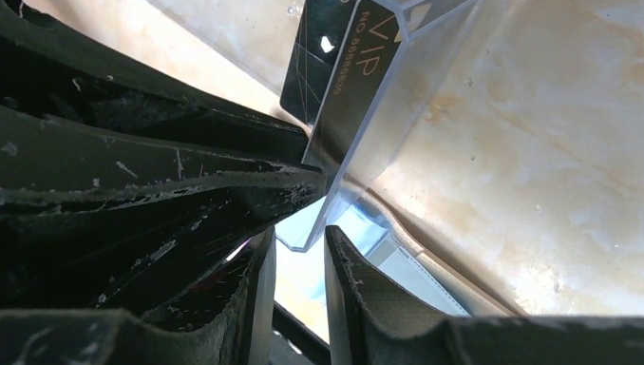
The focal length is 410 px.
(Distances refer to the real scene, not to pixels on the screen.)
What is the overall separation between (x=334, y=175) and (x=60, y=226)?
7.0 centimetres

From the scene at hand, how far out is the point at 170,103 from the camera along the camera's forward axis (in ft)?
0.30

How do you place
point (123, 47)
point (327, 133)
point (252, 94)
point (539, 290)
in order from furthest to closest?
point (123, 47)
point (252, 94)
point (539, 290)
point (327, 133)

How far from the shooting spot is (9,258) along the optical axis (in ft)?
0.25

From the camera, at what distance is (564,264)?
0.16 metres

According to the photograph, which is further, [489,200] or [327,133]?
[489,200]

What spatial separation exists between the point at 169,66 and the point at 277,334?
22.5 centimetres

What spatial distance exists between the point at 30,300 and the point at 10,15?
0.180ft

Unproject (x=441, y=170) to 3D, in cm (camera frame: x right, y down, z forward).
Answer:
(4.9, -0.5, 17.1)

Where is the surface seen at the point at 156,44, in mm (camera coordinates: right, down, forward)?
(-100, -83, 242)

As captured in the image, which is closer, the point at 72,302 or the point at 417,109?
the point at 72,302

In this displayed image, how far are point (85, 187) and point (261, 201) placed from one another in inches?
1.89

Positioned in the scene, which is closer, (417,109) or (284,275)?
(417,109)

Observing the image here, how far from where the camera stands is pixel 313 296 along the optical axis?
0.910 feet

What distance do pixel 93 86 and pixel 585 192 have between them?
151mm

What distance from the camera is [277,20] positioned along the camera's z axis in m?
0.18

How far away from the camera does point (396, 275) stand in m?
0.20

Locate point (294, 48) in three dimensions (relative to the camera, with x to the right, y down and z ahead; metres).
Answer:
(-0.012, -0.056, 0.171)

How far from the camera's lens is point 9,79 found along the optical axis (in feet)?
0.23

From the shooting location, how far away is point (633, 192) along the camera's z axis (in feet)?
0.44

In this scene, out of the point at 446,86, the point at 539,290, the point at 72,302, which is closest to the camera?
the point at 72,302

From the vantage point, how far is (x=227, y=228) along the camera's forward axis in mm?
107

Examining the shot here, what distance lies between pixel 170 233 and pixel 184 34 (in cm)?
16.4
